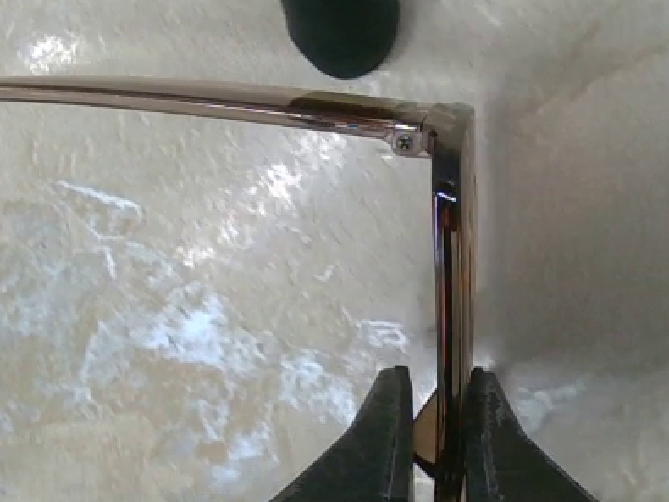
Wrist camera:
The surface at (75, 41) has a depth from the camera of 16.6 cm.
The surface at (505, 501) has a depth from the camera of 7.9 cm.
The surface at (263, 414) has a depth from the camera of 18.1 cm.
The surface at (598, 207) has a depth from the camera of 13.8 cm.
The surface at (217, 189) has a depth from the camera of 16.6 cm.
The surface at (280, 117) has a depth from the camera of 15.5 cm.
